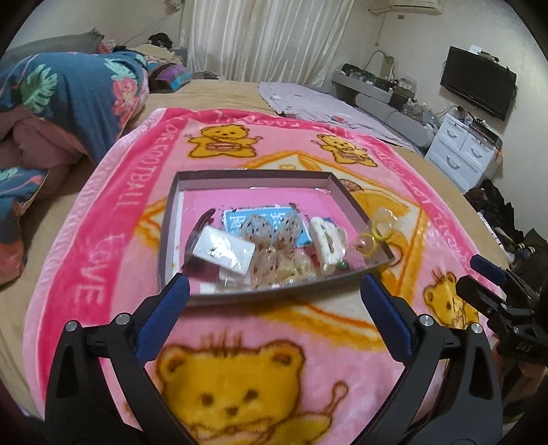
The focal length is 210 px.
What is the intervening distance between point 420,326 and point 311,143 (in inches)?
24.27

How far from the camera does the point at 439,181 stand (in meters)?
0.672

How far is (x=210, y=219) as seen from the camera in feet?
1.017

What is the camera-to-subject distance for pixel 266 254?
0.245 metres

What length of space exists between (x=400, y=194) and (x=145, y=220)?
583 millimetres

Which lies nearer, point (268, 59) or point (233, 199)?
point (233, 199)

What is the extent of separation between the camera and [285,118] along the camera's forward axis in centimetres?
70.3

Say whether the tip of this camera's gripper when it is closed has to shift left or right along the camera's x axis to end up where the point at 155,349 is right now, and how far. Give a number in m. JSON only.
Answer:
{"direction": "left", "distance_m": 0.049}

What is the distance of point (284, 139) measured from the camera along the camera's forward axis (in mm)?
592

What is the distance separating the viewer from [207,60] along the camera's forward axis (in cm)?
194.9

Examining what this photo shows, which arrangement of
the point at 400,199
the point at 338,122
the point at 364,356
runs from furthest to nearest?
the point at 338,122 → the point at 400,199 → the point at 364,356

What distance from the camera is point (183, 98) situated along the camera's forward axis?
0.855 metres

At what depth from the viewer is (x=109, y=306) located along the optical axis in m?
0.175

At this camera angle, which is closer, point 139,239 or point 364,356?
point 364,356

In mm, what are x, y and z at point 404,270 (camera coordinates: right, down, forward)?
(224, 89, 302)

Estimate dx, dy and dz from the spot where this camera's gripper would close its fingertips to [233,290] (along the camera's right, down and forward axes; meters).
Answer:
(-0.044, 0.045, 0.093)

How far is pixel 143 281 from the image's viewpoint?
0.214 m

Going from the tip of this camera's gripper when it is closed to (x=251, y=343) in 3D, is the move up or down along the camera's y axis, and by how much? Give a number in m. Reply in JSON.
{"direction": "down", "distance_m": 0.095}

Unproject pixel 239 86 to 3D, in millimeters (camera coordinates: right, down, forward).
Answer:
(-224, -875, 1198)

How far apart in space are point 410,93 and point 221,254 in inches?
99.24

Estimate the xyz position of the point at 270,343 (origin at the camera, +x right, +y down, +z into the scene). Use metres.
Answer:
(-0.003, 0.131, 0.192)

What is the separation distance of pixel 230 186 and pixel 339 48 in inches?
120.39

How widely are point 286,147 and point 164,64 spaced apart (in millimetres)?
1129

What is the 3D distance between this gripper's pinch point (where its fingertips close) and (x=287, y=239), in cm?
14.0

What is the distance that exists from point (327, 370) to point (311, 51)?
3.070 m

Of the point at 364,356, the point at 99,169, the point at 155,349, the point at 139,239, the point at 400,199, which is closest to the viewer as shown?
the point at 155,349

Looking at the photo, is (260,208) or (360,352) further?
(260,208)
